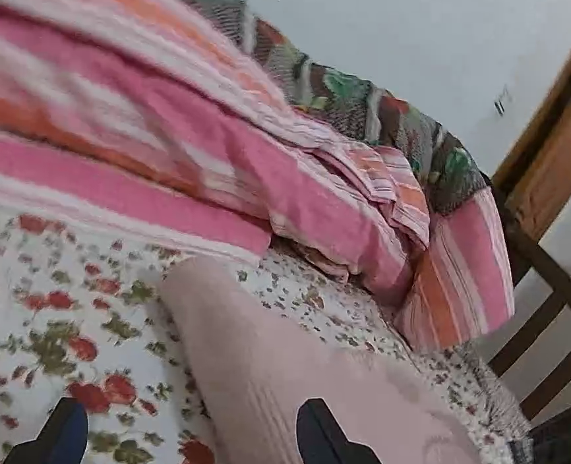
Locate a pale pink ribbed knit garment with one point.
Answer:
(272, 387)

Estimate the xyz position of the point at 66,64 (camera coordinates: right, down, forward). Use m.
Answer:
(-0.184, -0.161, 0.305)

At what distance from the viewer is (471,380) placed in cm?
65.2

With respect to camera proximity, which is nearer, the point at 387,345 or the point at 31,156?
the point at 31,156

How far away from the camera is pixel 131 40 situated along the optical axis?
33.1cm

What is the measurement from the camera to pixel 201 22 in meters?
0.44

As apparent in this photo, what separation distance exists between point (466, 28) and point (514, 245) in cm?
62.5

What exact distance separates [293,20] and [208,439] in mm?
688

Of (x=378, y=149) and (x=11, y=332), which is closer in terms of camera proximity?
(x=11, y=332)

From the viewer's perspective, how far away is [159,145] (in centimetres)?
39.1

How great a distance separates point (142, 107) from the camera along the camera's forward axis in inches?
14.24

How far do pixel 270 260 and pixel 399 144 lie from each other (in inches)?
13.21

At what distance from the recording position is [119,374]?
205mm

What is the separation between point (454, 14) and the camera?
0.92 metres

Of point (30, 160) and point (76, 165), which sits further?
point (76, 165)

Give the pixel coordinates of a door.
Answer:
[555,141]

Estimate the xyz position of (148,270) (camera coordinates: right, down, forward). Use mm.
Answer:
(-113, 31, 322)

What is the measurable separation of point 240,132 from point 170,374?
0.28m

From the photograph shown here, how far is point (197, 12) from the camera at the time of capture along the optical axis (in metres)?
0.45
